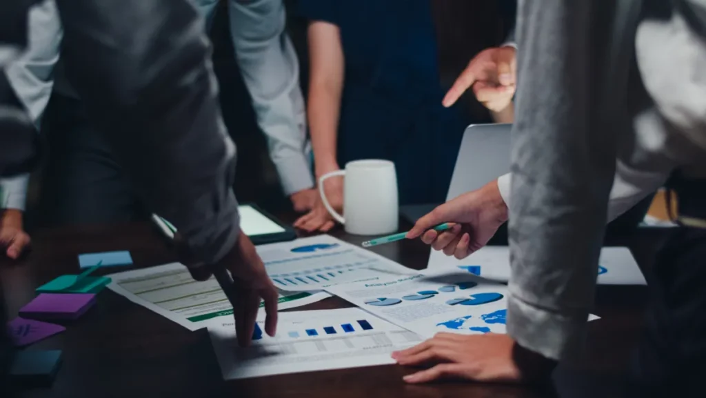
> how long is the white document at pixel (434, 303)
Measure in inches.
12.1 inches
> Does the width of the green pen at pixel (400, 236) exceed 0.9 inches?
no
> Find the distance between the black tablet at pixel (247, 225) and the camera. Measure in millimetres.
1536 millimetres
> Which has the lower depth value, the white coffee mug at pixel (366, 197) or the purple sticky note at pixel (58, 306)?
the purple sticky note
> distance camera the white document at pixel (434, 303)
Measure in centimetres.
118.7 centimetres
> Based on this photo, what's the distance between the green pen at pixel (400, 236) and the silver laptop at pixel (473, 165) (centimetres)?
15.3 centimetres
